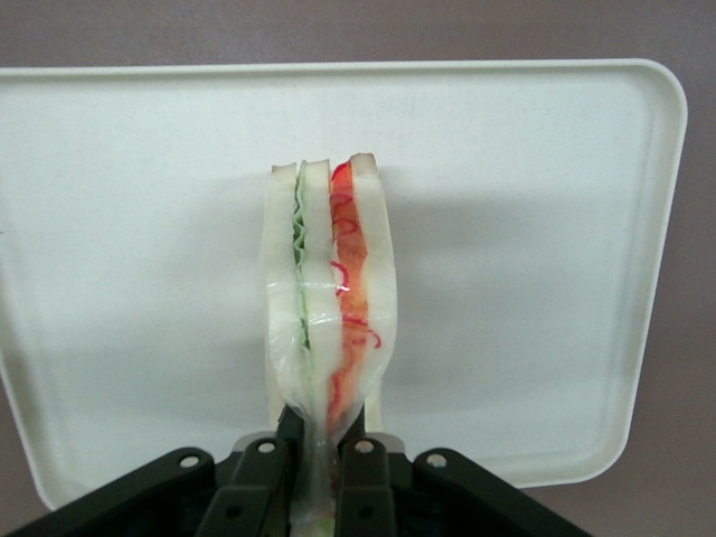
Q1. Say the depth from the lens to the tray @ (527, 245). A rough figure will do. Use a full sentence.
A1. The tray @ (527, 245) has a depth from the camera of 256 mm.

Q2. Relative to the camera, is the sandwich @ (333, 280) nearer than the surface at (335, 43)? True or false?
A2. true

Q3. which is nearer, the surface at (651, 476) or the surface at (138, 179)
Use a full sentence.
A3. Of the surface at (651, 476) and the surface at (138, 179), nearest the camera position is the surface at (138, 179).

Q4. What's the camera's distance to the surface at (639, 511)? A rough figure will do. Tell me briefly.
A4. The surface at (639, 511) is at a depth of 327 mm.

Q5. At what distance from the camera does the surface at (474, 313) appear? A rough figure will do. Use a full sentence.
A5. The camera sees the surface at (474, 313) at a depth of 266 mm.

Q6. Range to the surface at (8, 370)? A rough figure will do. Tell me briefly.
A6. The depth of the surface at (8, 370) is 250 mm.

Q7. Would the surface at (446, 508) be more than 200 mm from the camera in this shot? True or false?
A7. false

